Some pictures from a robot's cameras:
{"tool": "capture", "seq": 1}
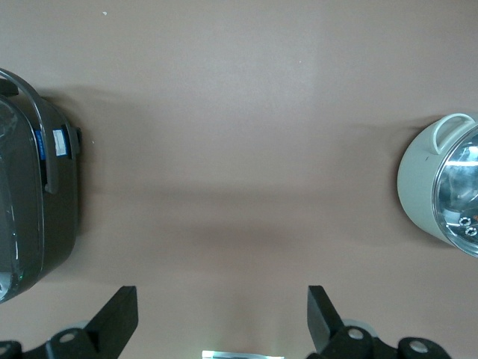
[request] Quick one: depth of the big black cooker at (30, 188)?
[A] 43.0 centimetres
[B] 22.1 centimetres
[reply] [A]
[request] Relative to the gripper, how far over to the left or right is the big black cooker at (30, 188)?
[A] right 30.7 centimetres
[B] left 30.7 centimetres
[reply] [B]
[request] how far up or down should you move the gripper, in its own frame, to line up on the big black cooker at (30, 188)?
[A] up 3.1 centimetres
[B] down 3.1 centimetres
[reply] [A]
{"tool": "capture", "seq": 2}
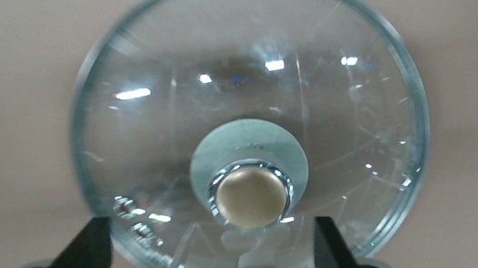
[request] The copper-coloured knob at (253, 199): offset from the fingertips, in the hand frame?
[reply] right 1.9 centimetres / up 0.7 centimetres / forward 1.6 centimetres
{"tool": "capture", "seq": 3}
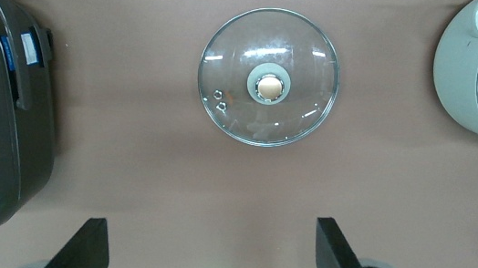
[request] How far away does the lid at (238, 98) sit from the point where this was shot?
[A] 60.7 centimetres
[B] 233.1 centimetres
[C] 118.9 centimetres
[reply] [A]
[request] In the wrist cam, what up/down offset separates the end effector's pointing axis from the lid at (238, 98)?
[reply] up 1.4 centimetres
